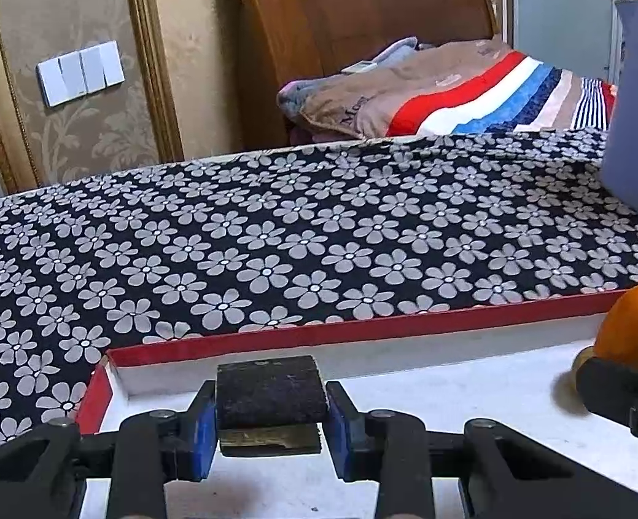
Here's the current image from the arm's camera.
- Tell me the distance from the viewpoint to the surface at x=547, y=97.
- 150 cm.
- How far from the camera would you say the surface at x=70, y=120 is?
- 77 cm.
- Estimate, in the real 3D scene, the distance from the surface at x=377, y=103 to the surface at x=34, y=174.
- 72 cm.
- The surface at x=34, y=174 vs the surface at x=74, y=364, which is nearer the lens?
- The surface at x=74, y=364.
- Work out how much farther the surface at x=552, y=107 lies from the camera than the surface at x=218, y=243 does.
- 105 cm.
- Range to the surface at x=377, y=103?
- 96 cm.
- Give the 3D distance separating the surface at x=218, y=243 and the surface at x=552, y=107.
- 149 cm.
